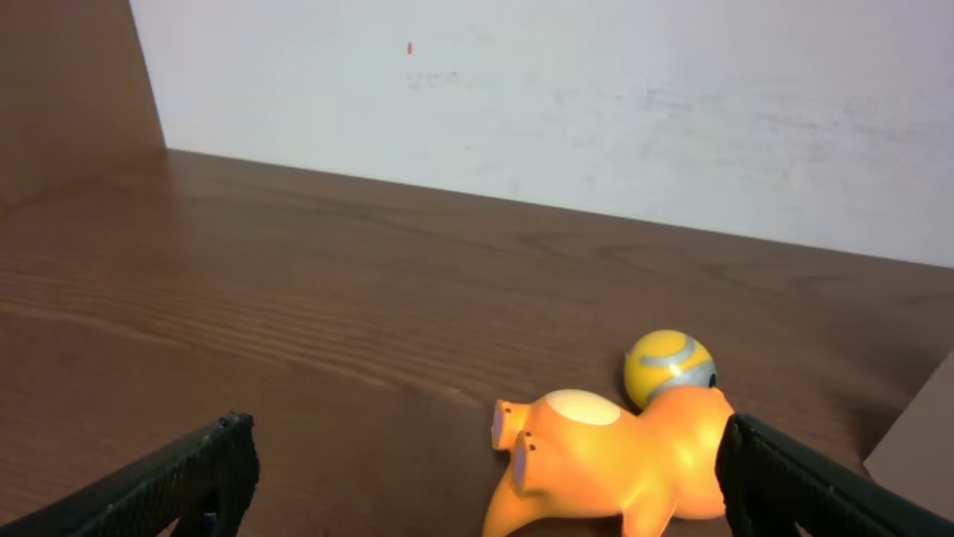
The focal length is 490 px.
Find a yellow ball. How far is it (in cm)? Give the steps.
Pixel: (667, 358)
Endpoints: (624, 377), (707, 351)
Apparent size = √((707 − 624)² + (377 − 351)²) = 87 px
True size ≈ 5.4 cm
Depth = focal length × true size / apparent size = 490 × 5.4 / 87 = 30.4 cm
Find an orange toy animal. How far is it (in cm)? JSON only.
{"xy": [604, 461], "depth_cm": 22.0}
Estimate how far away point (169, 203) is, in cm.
52.9
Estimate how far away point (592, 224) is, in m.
0.583
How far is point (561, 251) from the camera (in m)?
0.517
